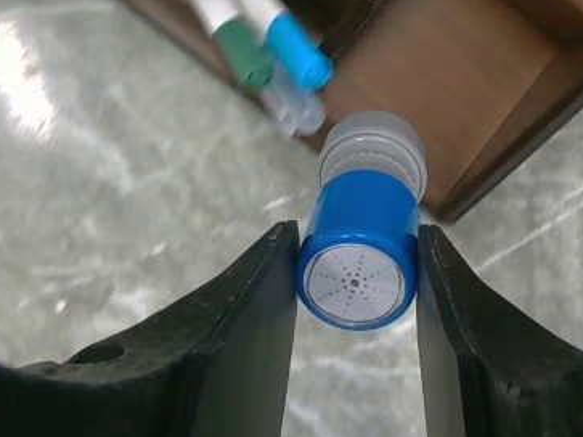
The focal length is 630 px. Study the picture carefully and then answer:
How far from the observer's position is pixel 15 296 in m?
0.341

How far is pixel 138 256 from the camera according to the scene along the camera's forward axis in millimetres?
339

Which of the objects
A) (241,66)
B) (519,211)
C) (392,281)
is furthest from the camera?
(519,211)

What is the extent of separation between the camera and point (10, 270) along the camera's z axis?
1.110 feet

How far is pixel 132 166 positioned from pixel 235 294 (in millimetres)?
243

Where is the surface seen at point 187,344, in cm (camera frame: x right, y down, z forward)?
(-1.3, 1.6, 8.3)

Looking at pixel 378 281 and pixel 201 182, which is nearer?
pixel 378 281

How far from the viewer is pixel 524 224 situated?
1.120 ft

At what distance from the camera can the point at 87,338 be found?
346mm

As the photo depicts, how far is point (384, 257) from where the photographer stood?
0.132 m

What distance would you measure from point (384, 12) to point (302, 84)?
49mm

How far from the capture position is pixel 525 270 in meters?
0.346

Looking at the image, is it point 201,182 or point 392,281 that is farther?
point 201,182

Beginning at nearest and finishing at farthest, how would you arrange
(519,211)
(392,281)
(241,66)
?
1. (392,281)
2. (241,66)
3. (519,211)

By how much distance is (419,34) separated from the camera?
0.776ft

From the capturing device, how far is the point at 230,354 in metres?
0.078

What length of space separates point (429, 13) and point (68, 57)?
0.600 feet

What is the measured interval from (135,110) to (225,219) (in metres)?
0.071

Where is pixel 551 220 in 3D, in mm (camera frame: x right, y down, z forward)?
(146, 2, 342)

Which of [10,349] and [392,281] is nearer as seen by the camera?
[392,281]

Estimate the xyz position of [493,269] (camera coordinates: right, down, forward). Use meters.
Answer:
(0.113, 0.028, 0.345)

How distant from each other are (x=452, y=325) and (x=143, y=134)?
0.873 feet

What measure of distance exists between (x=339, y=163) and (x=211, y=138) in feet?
0.565
